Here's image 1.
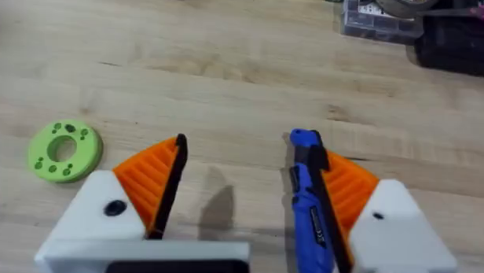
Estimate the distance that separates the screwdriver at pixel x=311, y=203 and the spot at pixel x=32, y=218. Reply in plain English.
The screwdriver at pixel x=311, y=203 and the spot at pixel x=32, y=218 sit about 0.36 metres from each other.

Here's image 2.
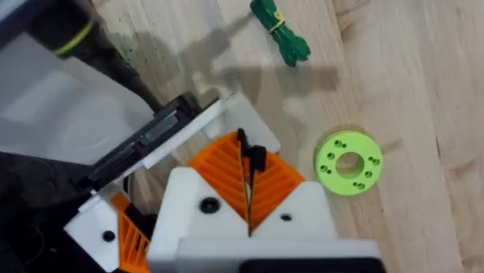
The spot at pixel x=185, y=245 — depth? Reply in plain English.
From the viewpoint of this photo, the spot at pixel x=185, y=245 is 0.11 metres away.

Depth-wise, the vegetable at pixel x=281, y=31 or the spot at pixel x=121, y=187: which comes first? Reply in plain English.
Checking the vegetable at pixel x=281, y=31 against the spot at pixel x=121, y=187, the one with less depth is the spot at pixel x=121, y=187.

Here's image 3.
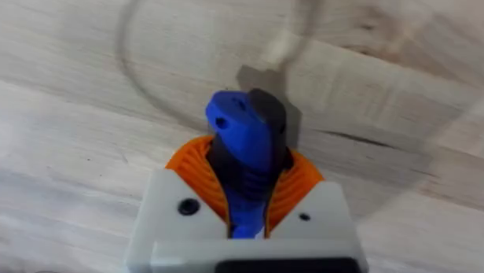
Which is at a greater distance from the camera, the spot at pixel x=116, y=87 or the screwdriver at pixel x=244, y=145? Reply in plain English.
Of the spot at pixel x=116, y=87 and the screwdriver at pixel x=244, y=145, the one farther from the camera is the spot at pixel x=116, y=87.

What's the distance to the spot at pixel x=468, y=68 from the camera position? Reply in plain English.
The distance between the lens and the spot at pixel x=468, y=68 is 0.18 metres.

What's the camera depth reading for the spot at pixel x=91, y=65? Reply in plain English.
The depth of the spot at pixel x=91, y=65 is 0.20 metres.

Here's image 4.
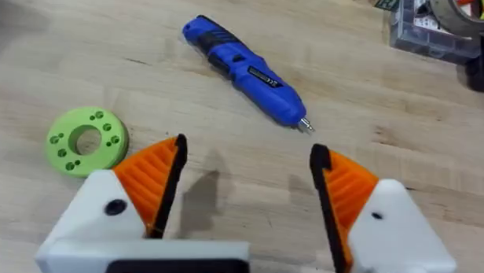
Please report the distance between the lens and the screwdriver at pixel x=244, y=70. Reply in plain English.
Looking through the camera, the screwdriver at pixel x=244, y=70 is about 0.37 metres away.

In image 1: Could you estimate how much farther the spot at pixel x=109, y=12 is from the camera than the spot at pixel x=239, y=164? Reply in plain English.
The depth of the spot at pixel x=109, y=12 exceeds that of the spot at pixel x=239, y=164 by 0.07 metres.

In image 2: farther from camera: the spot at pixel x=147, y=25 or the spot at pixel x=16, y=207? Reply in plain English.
Seen from the camera, of the spot at pixel x=147, y=25 and the spot at pixel x=16, y=207 the further one is the spot at pixel x=16, y=207.

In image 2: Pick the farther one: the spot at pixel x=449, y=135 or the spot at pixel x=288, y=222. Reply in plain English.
Comparing how far the spot at pixel x=449, y=135 and the spot at pixel x=288, y=222 are from the camera, the farther is the spot at pixel x=449, y=135.

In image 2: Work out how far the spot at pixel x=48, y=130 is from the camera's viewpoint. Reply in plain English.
The camera is separated from the spot at pixel x=48, y=130 by 0.15 metres.

